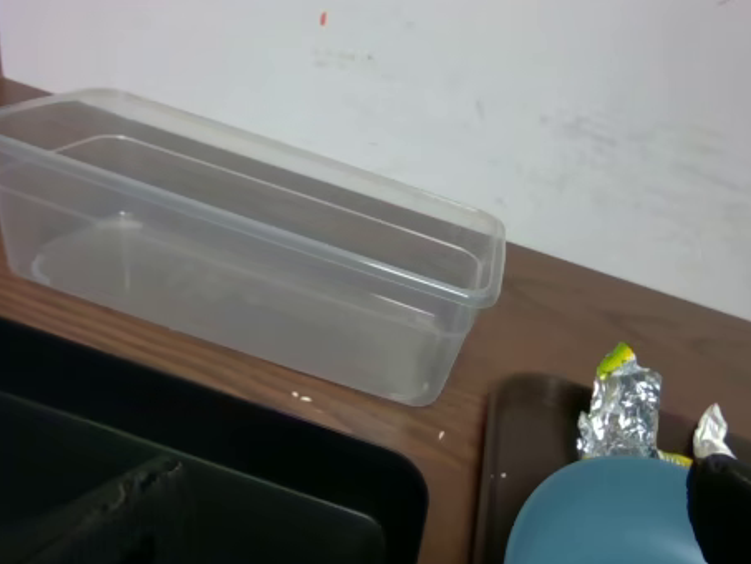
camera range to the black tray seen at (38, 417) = 26.7 cm
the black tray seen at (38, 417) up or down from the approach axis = down
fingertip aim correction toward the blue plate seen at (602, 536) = 8.7 cm right / 16.8 cm down
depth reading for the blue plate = 28.4 cm
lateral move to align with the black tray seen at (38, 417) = 20.1 cm left
